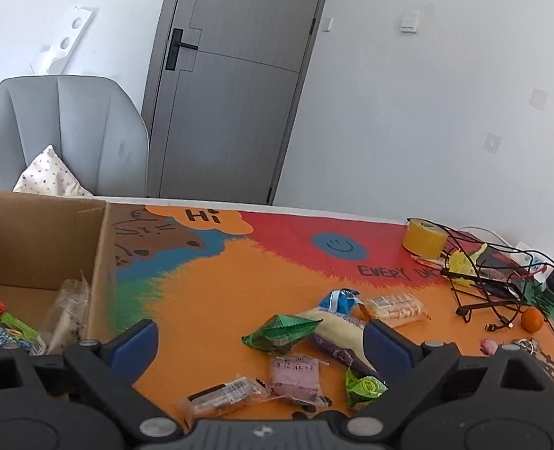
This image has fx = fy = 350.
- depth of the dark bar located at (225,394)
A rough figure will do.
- Close to 219 mm.
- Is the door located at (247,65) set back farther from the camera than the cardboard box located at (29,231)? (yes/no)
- Yes.
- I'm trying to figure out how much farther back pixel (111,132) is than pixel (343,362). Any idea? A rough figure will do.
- Estimated 528 mm.
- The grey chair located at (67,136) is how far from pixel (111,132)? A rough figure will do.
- roughly 121 mm
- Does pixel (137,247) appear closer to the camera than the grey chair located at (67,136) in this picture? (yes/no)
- Yes.
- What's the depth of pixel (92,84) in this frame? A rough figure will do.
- Close to 793 mm.
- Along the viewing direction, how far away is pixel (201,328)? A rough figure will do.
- I'd estimate 302 mm.
